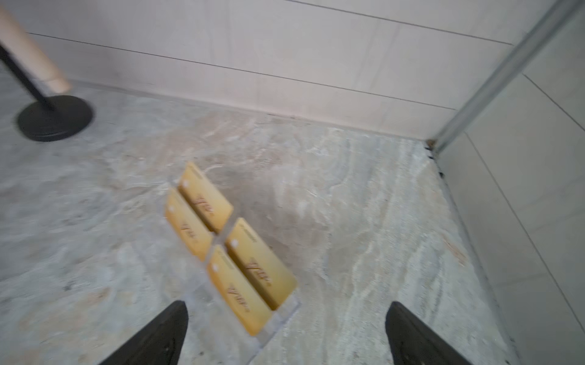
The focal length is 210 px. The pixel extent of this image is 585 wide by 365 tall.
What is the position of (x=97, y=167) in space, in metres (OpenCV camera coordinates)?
(-0.328, -0.050, 0.366)

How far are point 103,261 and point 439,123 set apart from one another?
71.9cm

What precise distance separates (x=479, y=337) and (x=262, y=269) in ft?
1.085

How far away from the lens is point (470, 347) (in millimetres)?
280

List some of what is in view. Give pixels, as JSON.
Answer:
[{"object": "clear acrylic stand", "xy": [279, 319]}]

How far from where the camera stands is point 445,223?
38.6cm

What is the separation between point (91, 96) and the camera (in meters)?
0.467

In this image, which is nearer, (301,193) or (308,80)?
(301,193)

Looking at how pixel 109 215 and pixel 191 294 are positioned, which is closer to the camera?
pixel 191 294

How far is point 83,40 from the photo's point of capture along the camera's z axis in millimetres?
434

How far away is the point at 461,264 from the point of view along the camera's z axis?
0.345 meters

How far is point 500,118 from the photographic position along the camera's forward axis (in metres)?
0.403

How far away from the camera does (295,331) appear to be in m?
0.266

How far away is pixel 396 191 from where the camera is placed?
41.4 cm

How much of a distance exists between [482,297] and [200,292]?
425 mm

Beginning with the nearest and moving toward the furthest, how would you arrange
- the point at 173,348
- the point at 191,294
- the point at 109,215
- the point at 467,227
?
the point at 173,348, the point at 191,294, the point at 109,215, the point at 467,227

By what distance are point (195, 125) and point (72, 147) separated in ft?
0.723

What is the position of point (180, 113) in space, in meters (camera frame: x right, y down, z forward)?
(-0.231, -0.179, 0.467)
